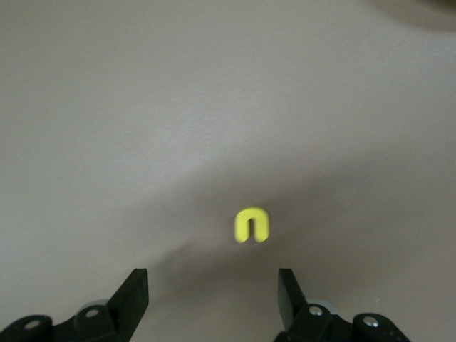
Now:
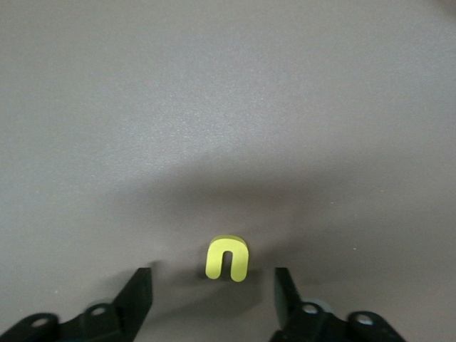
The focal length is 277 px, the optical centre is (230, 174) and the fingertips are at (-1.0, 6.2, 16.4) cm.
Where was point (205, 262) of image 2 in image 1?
[234, 230]
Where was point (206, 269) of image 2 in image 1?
[235, 235]
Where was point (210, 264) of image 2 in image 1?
[238, 231]
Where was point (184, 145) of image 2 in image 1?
[205, 146]
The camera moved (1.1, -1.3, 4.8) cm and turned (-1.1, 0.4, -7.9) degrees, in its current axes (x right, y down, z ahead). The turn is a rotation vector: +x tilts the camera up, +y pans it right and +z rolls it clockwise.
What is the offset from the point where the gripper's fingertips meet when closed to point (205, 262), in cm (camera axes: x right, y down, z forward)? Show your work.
Match in image 1: (234, 230)
Lens distortion: small
Without the rotation = (234, 230) rotated by (1.1, -0.4, 7.9) degrees = (225, 224)
Parallax in y = 224 - 262 = -38 px
Pixels from centre = 224 - 174 = 50 px
Depth = (focal length * move down - pixels from centre * move ahead) / parallax = (277 * (-1.3) - 50 * 4.8) / (-38) = (-360.1 - 240) / (-38) = -600.1 / (-38) = 15.8 cm
Right of the camera = (x - centre x) * depth / focal length = (205 - 230) * 15.8 / 277 = -1.4 cm
Down from the camera = (y - centre y) * depth / focal length = (262 - 174) * 15.8 / 277 = 5.0 cm
Offset = (right, down, depth) - fingertips = (-1.4, 5.0, 15.8) - (-1.0, 6.2, 16.4) = (-0.4, -1.2, -0.6) cm
Between the fingers? maybe
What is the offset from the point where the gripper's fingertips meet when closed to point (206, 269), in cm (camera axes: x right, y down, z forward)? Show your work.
Match in image 1: (235, 235)
Lens distortion: small
Without the rotation = (235, 235) rotated by (1.1, -0.4, 7.9) degrees = (225, 229)
Parallax in y = 229 - 269 = -40 px
Pixels from centre = 229 - 174 = 55 px
Depth = (focal length * move down - pixels from centre * move ahead) / parallax = (277 * (-1.3) - 55 * 4.8) / (-40) = (-360.1 - 264) / (-40) = -624.1 / (-40) = 15.6 cm
Right of the camera = (x - centre x) * depth / focal length = (206 - 230) * 15.6 / 277 = -1.4 cm
Down from the camera = (y - centre y) * depth / focal length = (269 - 174) * 15.6 / 277 = 5.4 cm
Offset = (right, down, depth) - fingertips = (-1.4, 5.4, 15.6) - (-1.0, 6.2, 16.4) = (-0.4, -0.8, -0.8) cm
Between the fingers? yes
